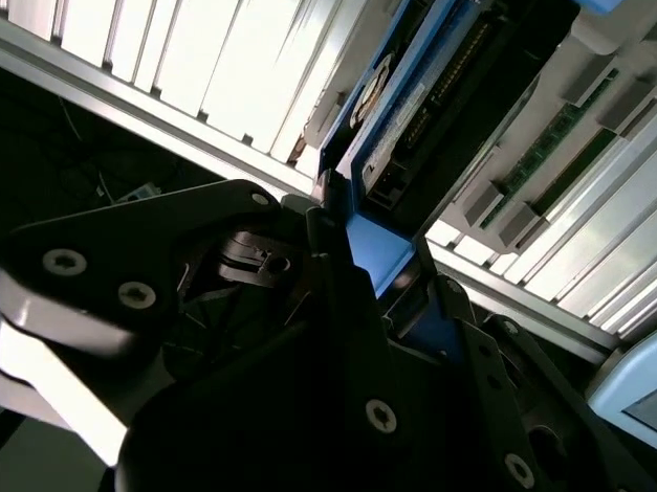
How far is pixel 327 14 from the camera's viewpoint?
0.287 meters

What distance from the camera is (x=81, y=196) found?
1283 mm

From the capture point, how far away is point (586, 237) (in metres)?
0.359

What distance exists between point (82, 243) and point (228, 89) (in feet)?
0.900

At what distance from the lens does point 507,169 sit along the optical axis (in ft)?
1.048

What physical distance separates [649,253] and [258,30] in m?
0.377

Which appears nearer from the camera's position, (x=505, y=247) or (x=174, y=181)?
(x=505, y=247)

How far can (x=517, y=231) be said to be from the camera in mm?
331

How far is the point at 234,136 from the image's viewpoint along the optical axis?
1.104ft

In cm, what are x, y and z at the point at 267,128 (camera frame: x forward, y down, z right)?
(33.0, -9.4, -4.9)

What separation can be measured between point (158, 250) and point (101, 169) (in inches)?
53.26

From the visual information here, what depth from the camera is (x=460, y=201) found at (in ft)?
1.092

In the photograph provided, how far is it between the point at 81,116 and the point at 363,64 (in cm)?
116.6

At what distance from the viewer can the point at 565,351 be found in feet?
1.401

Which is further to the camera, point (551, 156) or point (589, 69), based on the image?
point (551, 156)

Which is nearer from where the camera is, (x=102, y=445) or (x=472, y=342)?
(x=102, y=445)

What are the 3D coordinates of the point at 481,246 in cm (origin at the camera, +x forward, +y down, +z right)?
(36.9, 0.0, 13.6)
